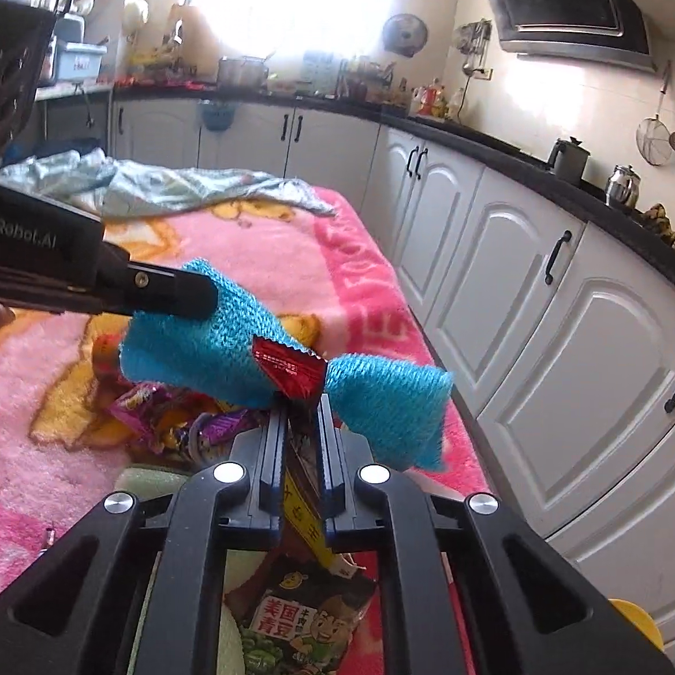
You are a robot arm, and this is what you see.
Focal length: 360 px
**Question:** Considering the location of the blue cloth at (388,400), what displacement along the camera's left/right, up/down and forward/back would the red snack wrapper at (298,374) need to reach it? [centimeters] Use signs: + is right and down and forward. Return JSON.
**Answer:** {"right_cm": 3.9, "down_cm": 1.8, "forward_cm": 3.6}

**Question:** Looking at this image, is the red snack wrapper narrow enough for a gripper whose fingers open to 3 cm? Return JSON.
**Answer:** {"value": true}

